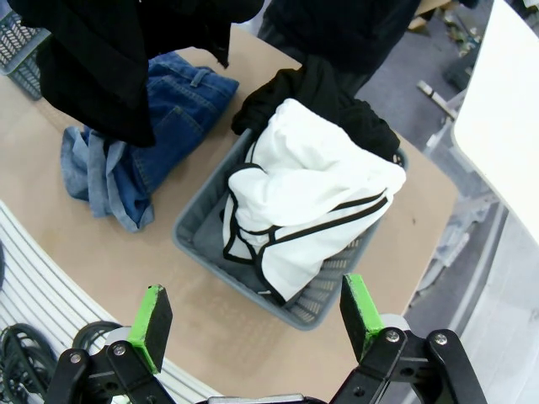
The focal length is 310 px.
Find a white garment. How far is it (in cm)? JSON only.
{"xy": [307, 191], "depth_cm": 37.9}
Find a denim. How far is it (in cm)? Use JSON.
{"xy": [109, 172], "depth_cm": 40.7}
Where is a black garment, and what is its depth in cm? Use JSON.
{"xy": [312, 84], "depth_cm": 40.7}
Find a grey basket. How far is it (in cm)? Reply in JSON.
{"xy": [307, 310], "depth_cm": 41.6}
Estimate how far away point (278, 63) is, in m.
0.58
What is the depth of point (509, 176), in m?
0.64
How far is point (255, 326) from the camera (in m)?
0.47
